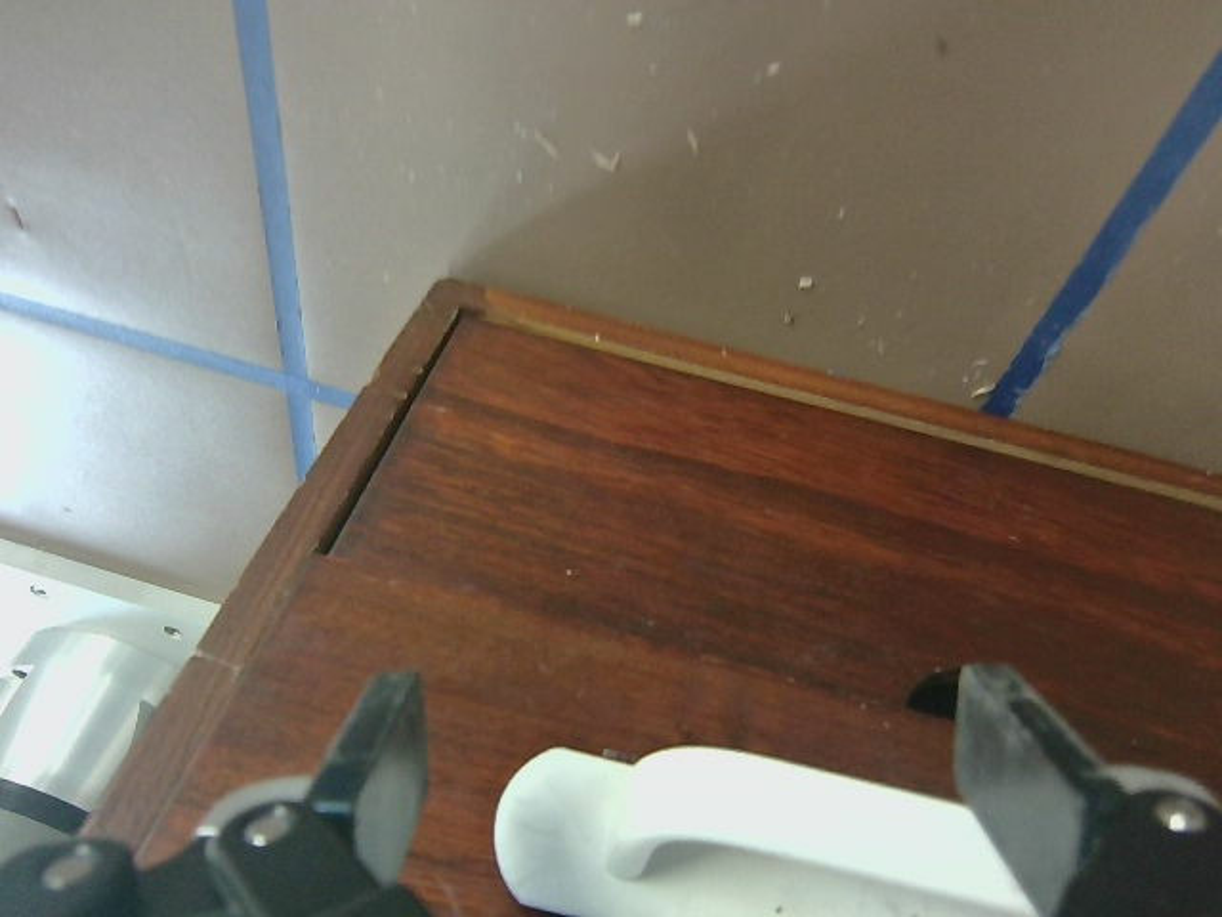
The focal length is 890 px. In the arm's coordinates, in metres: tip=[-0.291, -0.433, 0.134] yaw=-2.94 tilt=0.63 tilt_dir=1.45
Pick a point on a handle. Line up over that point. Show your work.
Handle: pixel (764, 841)
Where the gripper would land: (784, 243)
Error right in the image ≈ 0.018 m (measured parallel to the ground, though from here the point appears left of the landing spot)
Error up in the image ≈ -0.031 m
Image right, in the arm's axes = (cos(yaw), sin(yaw)) = (cos(-2.94), sin(-2.94)) = (-0.980, -0.200)
Image up, in the arm's axes = (-sin(yaw), cos(yaw)) = (0.200, -0.980)
Move = error right × image right + error up × image up = 0.018 × (-0.980, -0.200) + (-0.031) × (0.200, -0.980) = (-0.024, 0.027) m
Target = tip + move = (-0.291, -0.433) + (-0.024, 0.027) = (-0.315, -0.406) m
Distance to move = √((-0.024)² + 0.027²) = 0.036 m
Lined up to begin with (within 0.02 m)? 0.036 ≥ 0.02, so no
